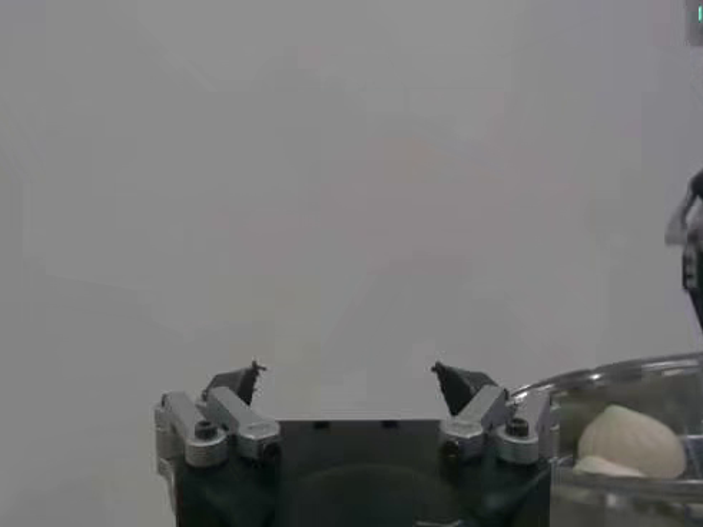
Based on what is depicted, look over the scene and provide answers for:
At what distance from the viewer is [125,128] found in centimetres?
58.0

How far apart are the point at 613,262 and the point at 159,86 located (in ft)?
2.15

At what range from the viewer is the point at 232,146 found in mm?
602

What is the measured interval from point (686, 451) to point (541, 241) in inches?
12.18

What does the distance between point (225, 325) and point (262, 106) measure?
0.939ft

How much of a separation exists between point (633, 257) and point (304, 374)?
19.20 inches

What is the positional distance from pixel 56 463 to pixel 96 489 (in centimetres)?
5.9

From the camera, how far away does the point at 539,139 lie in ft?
2.21

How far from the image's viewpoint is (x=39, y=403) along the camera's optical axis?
55.4 centimetres

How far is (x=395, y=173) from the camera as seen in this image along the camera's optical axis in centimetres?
63.7

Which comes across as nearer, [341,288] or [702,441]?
[702,441]

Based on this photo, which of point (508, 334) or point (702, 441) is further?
point (508, 334)

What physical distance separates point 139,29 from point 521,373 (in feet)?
2.18

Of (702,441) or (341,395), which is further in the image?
(341,395)

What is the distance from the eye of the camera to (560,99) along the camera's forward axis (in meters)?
0.68

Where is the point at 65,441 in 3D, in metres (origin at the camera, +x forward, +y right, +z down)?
(0.557, -0.355, 0.221)

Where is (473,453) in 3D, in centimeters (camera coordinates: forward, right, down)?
(16.0, 4.1, 6.4)

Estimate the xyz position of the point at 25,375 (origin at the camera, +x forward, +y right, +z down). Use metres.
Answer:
(0.552, -0.404, 0.139)

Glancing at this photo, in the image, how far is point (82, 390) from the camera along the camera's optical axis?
56.2 centimetres

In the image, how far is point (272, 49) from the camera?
1.995ft

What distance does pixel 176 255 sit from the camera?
586 millimetres
